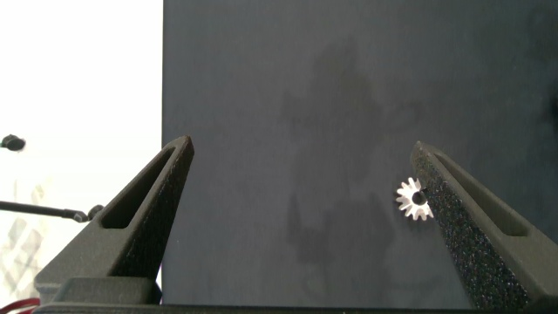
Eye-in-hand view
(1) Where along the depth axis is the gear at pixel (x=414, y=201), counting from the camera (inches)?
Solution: 13.1
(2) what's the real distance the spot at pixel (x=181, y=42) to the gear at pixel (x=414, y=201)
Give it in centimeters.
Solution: 42.4
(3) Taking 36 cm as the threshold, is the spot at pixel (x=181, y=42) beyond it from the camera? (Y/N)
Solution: Y.
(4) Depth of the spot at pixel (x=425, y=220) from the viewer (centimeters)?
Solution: 33.3
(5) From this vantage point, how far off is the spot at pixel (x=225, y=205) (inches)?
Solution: 16.2
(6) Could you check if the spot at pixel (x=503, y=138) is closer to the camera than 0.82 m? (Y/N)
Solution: Y.
